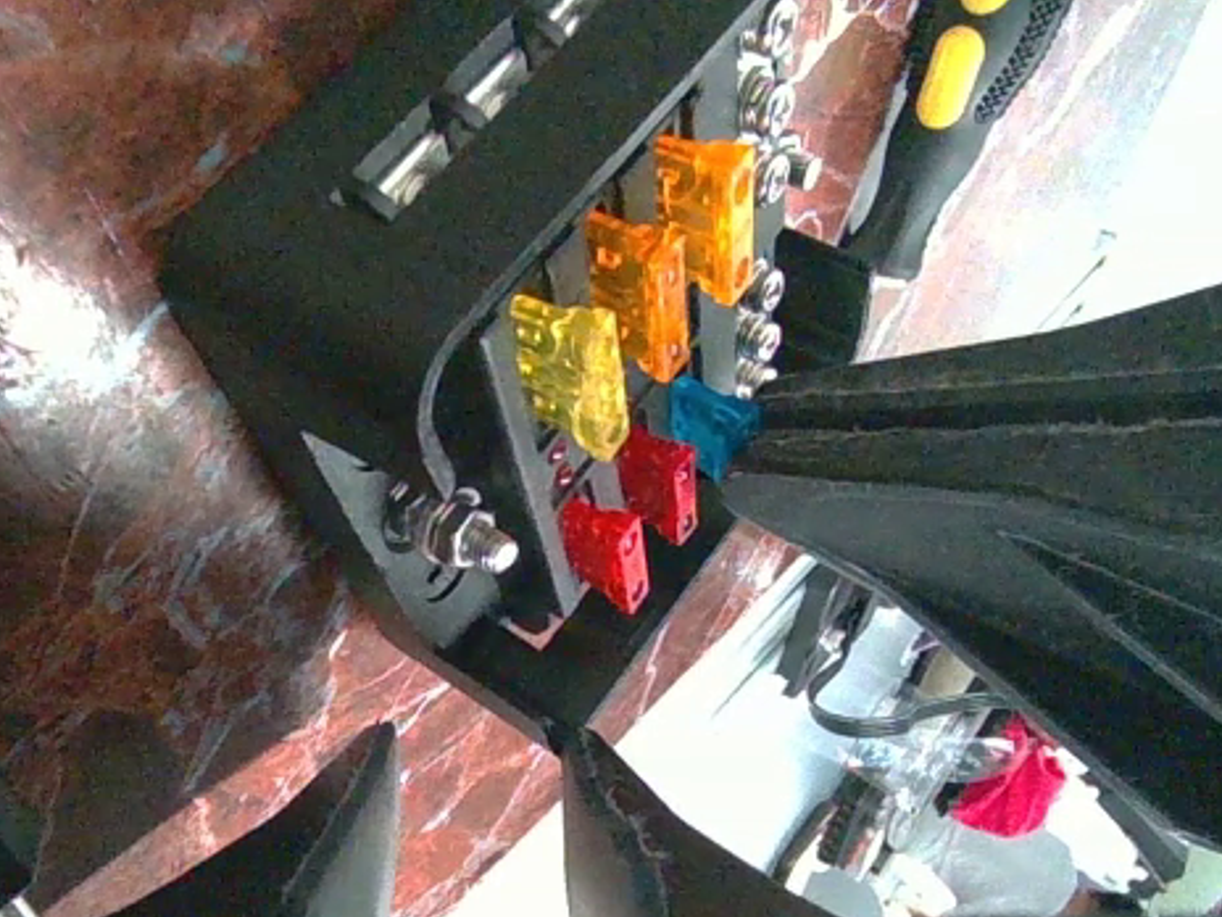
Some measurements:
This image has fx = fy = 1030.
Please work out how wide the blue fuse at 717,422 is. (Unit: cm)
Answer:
Around 1.0 centimetres across.
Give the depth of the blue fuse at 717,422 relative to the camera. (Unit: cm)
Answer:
The blue fuse at 717,422 sits about 13.8 centimetres away.
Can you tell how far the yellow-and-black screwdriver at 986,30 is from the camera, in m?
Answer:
0.197 metres.
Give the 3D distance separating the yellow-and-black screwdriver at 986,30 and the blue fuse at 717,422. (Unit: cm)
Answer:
They're about 12.4 centimetres apart.
